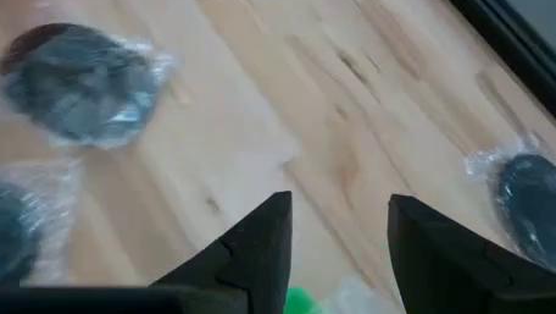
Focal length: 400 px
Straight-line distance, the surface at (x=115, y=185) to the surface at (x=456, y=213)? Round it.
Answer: 24 centimeters
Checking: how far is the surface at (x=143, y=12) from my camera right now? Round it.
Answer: 30 centimeters
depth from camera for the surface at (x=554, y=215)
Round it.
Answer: 30 centimeters
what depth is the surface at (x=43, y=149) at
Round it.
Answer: 25 centimeters
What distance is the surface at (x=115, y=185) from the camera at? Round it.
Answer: 25 centimeters
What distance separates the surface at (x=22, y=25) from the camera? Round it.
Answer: 28 centimeters
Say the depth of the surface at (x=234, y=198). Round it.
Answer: 26 centimeters
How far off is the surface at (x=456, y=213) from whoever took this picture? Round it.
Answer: 29 centimeters
